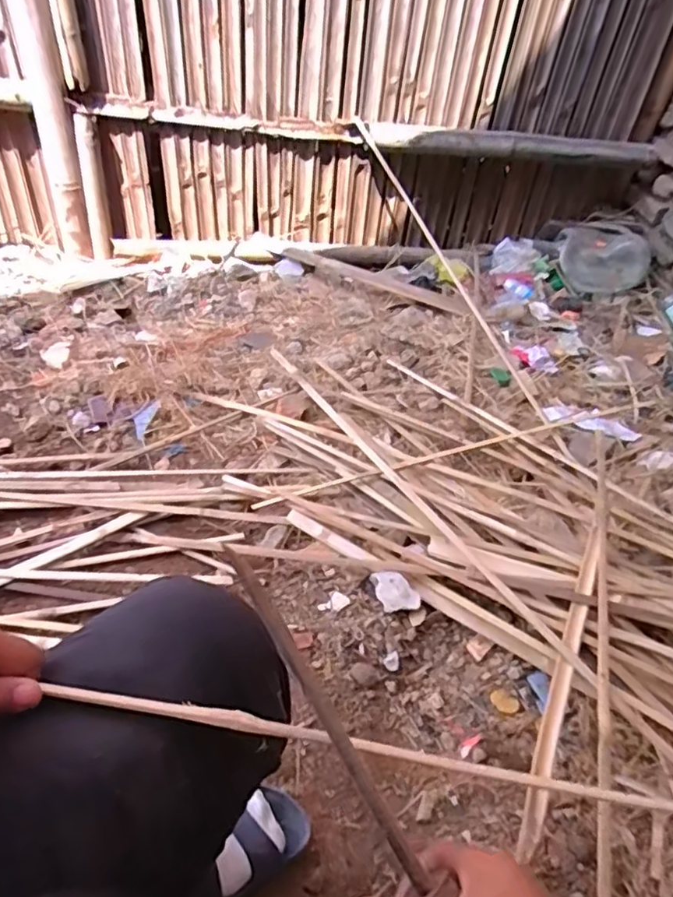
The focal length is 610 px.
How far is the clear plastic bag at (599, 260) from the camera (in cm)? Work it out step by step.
Edges: (558, 259), (652, 259)
Physical span ~ 24.8 cm
Apparent span = 652 - 558 = 94 px
Depth = focal length * physical span / apparent span = 610 * 24.8 / 94 = 160.9 cm
